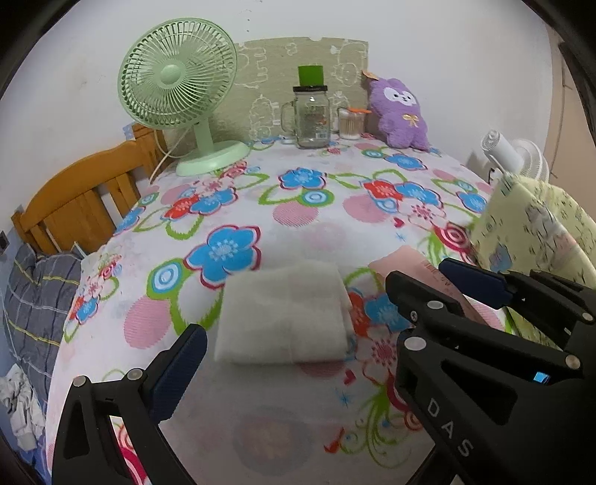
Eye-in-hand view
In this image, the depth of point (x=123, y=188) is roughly 507 mm.
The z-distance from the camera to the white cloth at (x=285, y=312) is 146 mm.
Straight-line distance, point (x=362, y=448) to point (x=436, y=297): 98 mm.
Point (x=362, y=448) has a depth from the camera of 98 mm.
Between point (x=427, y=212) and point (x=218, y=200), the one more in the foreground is point (x=427, y=212).
